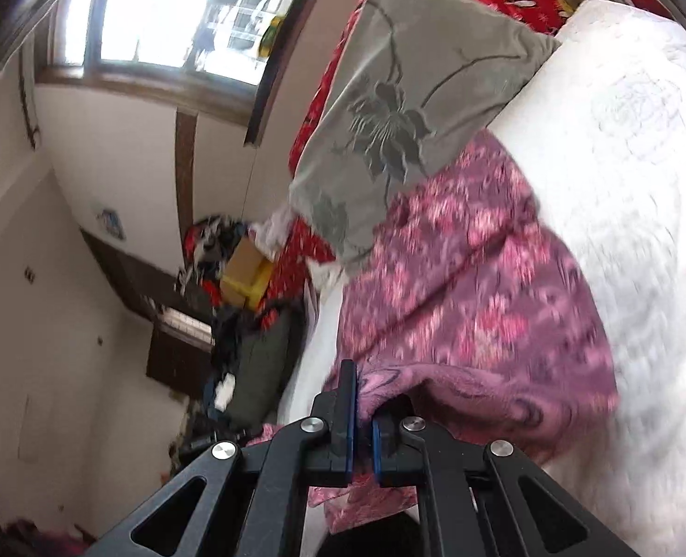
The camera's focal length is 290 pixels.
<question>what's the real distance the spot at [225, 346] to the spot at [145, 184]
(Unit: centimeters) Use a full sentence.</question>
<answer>Between the spot at [225, 346] and the spot at [145, 184], the distance is 93.8 centimetres.</answer>
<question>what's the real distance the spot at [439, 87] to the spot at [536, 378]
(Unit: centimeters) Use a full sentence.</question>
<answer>Between the spot at [439, 87] and the spot at [536, 378], the distance is 36.1 centimetres.</answer>
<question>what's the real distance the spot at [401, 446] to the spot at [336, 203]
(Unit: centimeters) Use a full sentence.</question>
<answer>Between the spot at [401, 446] and the spot at [336, 203], the distance is 52.0 centimetres.</answer>
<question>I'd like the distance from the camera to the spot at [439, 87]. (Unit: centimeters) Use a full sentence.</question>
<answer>From the viewpoint of this photo, the spot at [439, 87] is 30.5 centimetres away.</answer>
